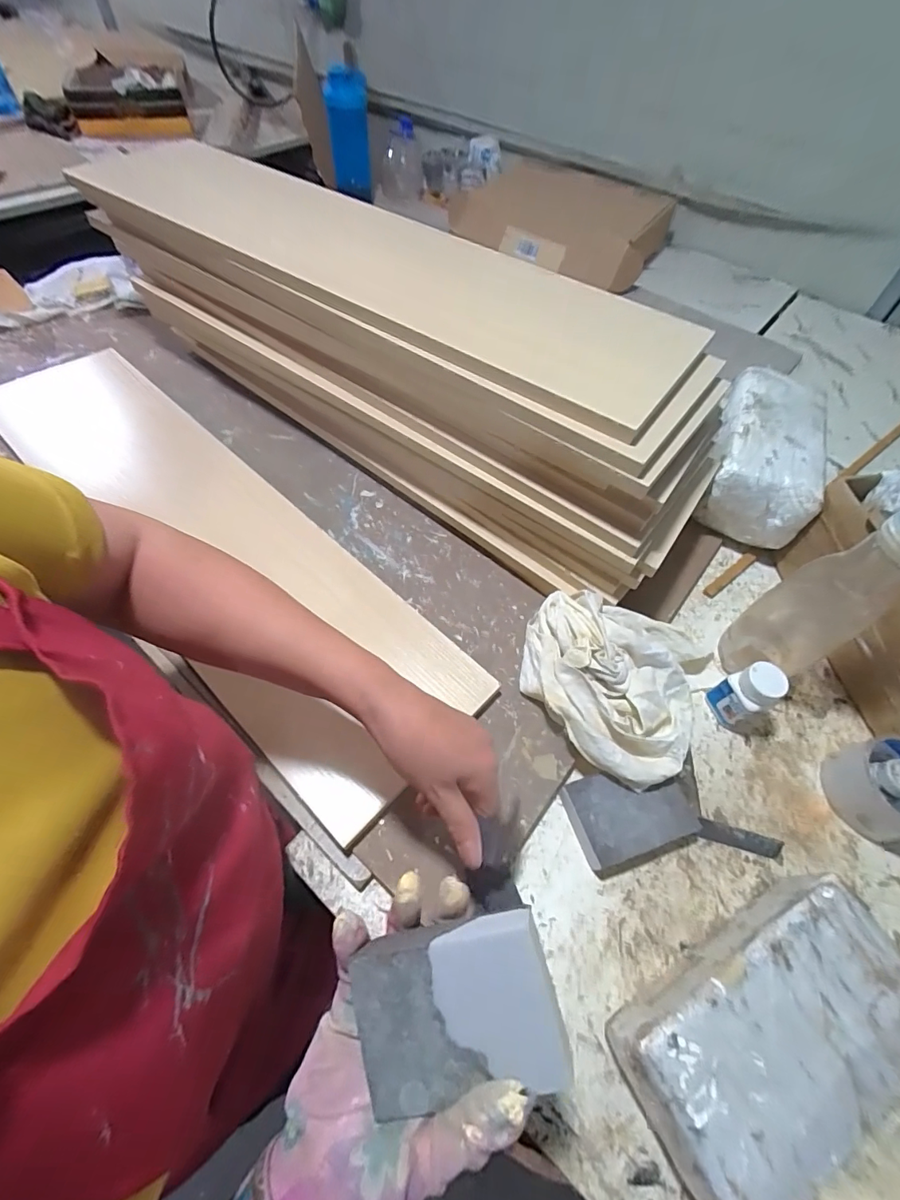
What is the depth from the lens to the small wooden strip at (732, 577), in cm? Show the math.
Edges: (705, 596), (754, 553)
Physical span parallel to the image plane ~ 8.2 cm
Span in the image = sqrt((754 - 705)**2 + (596 - 553)**2) = 65 px
Focal length ~ 470 px
Distance from the camera = focal length * physical span / span in the image = 470 * 8.2 / 65 = 59.3 cm
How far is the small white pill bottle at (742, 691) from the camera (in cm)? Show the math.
Edges: (711, 712), (786, 675)
Physical span parallel to the image plane ~ 8.2 cm
Span in the image = sqrt((786 - 711)**2 + (712 - 675)**2) = 84 px
Distance from the camera = focal length * physical span / span in the image = 470 * 8.2 / 84 = 45.9 cm
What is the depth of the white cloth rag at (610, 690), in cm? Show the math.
Edges: (523, 652), (692, 727)
Physical span parallel to the image plane ~ 18.0 cm
Span in the image = sqrt((692 - 523)**2 + (727 - 652)**2) = 185 px
Distance from the camera = focal length * physical span / span in the image = 470 * 18.0 / 185 = 45.7 cm
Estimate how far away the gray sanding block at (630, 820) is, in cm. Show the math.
Edges: (582, 850), (694, 803)
Physical span parallel to the image plane ~ 10.8 cm
Span in the image = sqrt((694 - 582)**2 + (850 - 803)**2) = 121 px
Distance from the camera = focal length * physical span / span in the image = 470 * 10.8 / 121 = 42.0 cm
